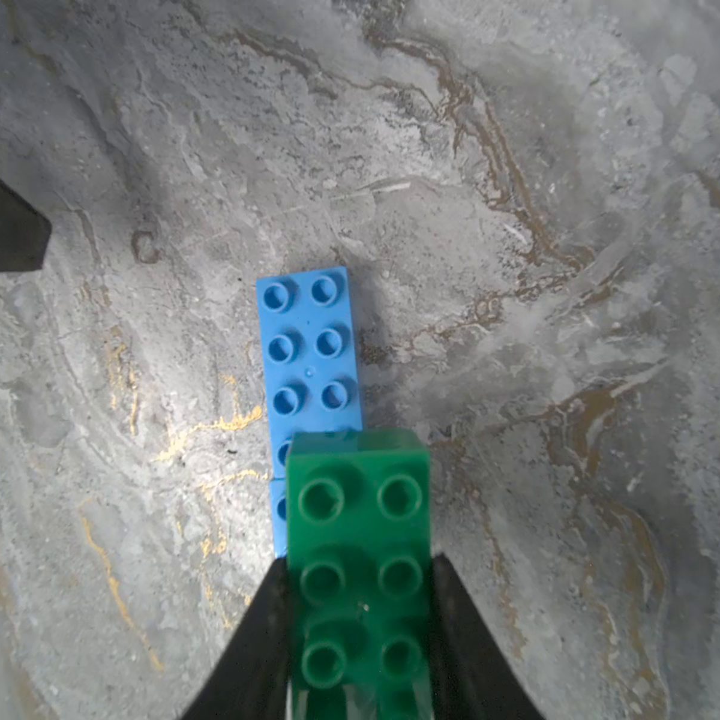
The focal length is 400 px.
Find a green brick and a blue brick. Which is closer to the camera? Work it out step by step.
Green brick: at (356, 476), depth ≈ 8.5 cm
Blue brick: at (304, 301), depth ≈ 13.4 cm
Depths: 8.5 < 13.4
Answer: green brick
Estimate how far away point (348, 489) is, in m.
0.085
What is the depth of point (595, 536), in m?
0.145
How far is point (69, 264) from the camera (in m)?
0.160
